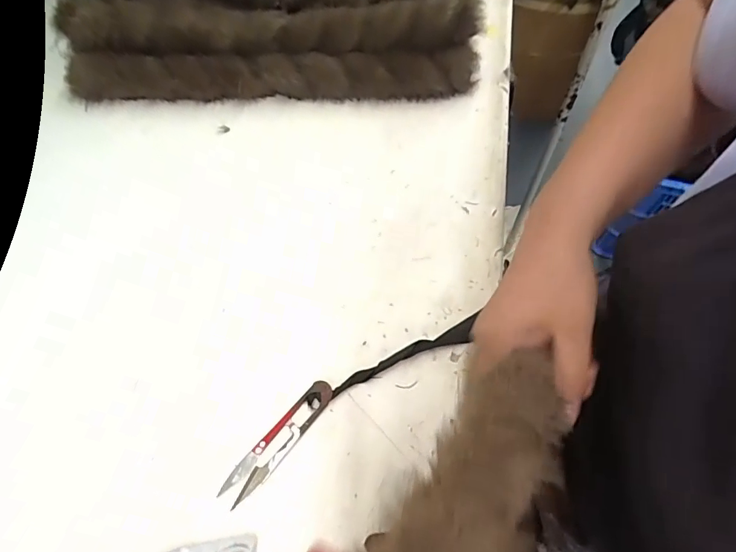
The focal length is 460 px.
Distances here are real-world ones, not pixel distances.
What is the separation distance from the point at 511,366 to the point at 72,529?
0.37m

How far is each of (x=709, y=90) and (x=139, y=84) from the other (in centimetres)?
48.7

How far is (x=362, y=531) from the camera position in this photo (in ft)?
0.95

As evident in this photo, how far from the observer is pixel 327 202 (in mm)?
418

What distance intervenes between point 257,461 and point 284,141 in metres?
0.29

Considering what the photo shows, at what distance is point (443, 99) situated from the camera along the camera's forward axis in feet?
1.48

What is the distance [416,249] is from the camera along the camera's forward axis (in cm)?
38.3

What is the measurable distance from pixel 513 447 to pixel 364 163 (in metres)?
0.31

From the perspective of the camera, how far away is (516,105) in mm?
1387

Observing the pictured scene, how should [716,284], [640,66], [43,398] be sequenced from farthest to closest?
[43,398], [640,66], [716,284]

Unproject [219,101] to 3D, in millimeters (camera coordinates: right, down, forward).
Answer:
(-152, -179, 470)

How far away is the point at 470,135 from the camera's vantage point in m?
0.43

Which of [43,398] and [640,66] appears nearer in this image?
[640,66]

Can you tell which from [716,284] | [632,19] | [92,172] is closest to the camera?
[716,284]

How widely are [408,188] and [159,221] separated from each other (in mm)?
248

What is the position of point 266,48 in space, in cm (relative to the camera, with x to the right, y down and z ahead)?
(-9.8, -22.0, 44.3)

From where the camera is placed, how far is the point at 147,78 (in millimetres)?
466

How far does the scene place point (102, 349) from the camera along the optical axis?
43.7 centimetres

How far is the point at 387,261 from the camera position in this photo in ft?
1.26

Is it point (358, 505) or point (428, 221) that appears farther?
point (428, 221)

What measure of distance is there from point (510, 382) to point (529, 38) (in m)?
1.21

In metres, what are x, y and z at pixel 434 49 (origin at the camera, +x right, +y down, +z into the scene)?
(0.063, -0.213, 0.429)

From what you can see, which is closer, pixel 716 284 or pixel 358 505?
pixel 716 284
